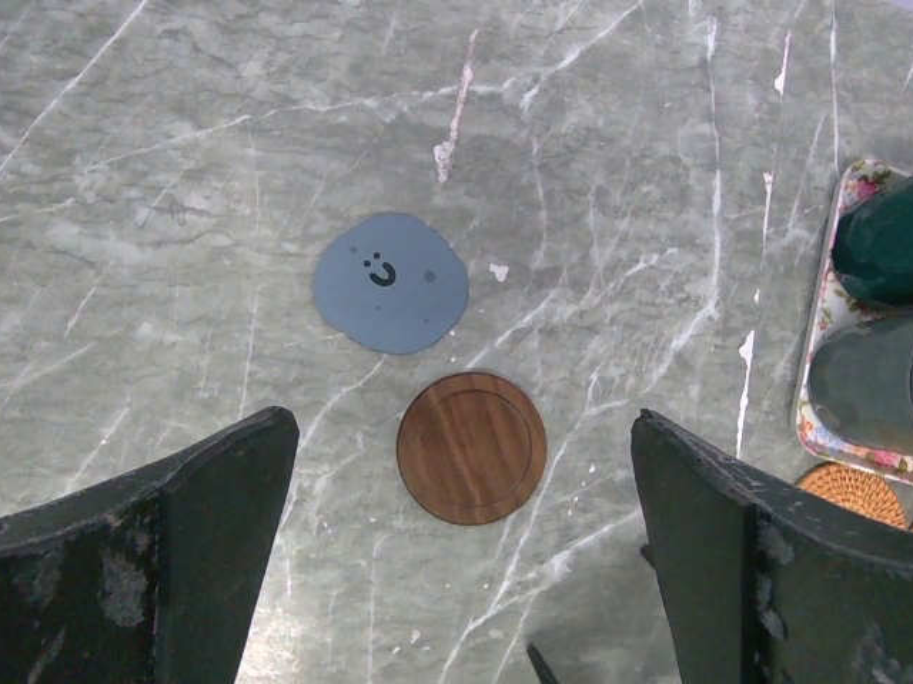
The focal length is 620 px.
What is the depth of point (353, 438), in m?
0.36
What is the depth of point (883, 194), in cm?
39.6
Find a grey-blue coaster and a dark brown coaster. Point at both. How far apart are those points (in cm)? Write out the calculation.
Grey-blue coaster: pixel (391, 281), depth ≈ 36.8 cm
Dark brown coaster: pixel (471, 431), depth ≈ 36.7 cm
Offset across the image ≈ 10.1 cm
Depth offset = 36.8 − 36.7 = 0.1 cm
Total distance = √(offset across the image² + depth offset²) = √(10.1² + 0.1²) = 10.1 cm
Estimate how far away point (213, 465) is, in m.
0.10
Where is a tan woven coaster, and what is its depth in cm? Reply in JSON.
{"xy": [836, 483], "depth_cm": 41.7}
